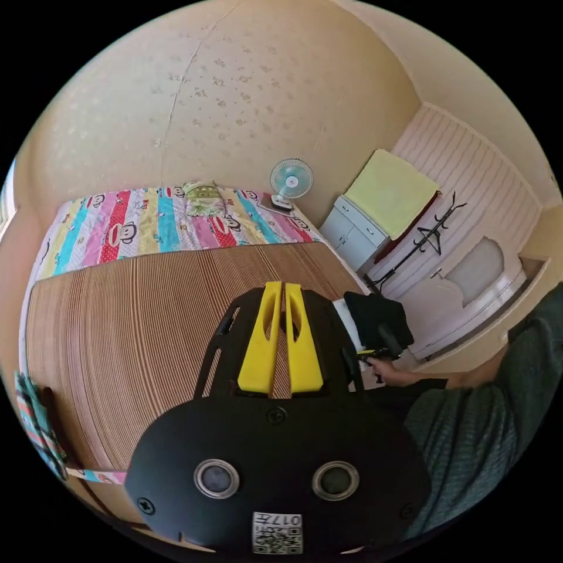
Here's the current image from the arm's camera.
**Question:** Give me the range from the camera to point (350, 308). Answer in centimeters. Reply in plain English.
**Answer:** The distance between the lens and point (350, 308) is 85.4 centimeters.

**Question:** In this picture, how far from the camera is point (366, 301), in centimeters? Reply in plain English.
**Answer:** The range from the camera to point (366, 301) is 87.3 centimeters.

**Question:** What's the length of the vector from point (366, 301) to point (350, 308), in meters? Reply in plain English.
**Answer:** Taking depth into account, point (366, 301) and point (350, 308) are 0.117 meters apart.

